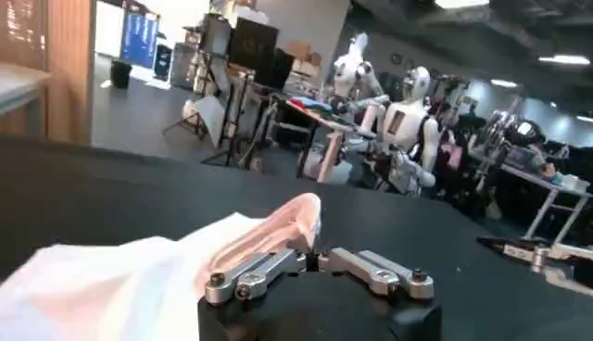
Depth-wise, of point (277,97) and point (522,292), the nearer is point (522,292).
Depth-wise, of point (63,230) and point (241,142), the nearer is point (63,230).
Depth-wise, of point (511,31) and point (130,142), the nearer is point (130,142).
